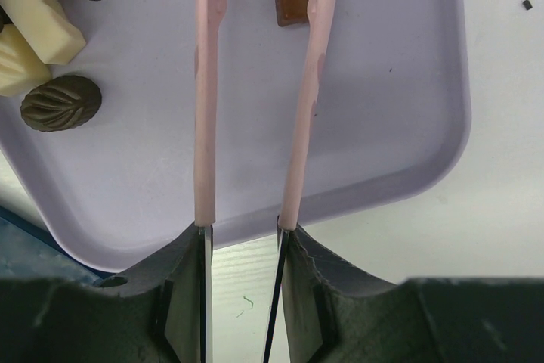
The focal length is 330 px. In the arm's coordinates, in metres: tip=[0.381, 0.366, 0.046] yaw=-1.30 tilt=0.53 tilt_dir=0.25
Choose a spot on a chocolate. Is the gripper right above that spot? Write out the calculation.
Chocolate: pixel (61, 103)
Spot straight below the gripper: (244, 192)
Offset right in the image ≈ -0.085 m
Offset up in the image ≈ 0.050 m
Image right, in the arm's axes = (cos(yaw), sin(yaw)) = (cos(-1.30), sin(-1.30)) = (0.267, -0.964)
Image up, in the arm's axes = (-sin(yaw), cos(yaw)) = (0.964, 0.267)
Move = offset right × image right + offset up × image up = -0.085 × (0.267, -0.964) + 0.050 × (0.964, 0.267) = (0.026, 0.095) m
Goal = tip + move = (0.381, 0.366) + (0.026, 0.095) = (0.407, 0.461) m
Length of the move = √(0.026² + 0.095²) = 0.098 m
Lined up (within 0.02 m)? 0.098 ≥ 0.02, so no
